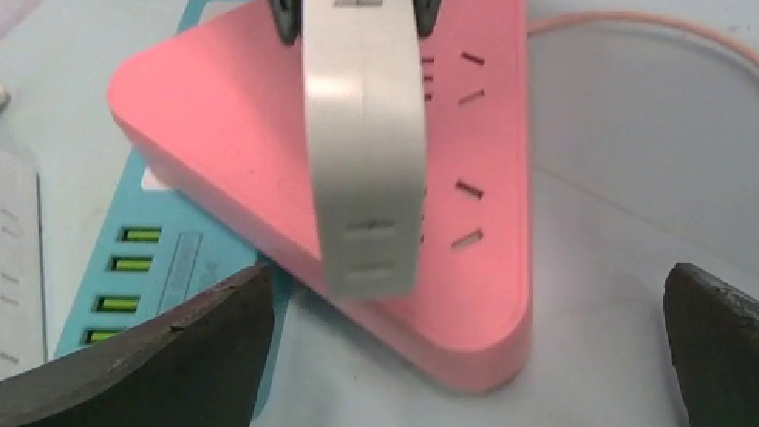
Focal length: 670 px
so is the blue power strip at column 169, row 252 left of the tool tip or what yes
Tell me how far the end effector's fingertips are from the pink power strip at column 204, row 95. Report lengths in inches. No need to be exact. 4
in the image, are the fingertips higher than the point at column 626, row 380 yes
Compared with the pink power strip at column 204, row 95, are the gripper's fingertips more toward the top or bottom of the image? bottom
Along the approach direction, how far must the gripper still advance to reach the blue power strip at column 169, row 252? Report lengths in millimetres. 25
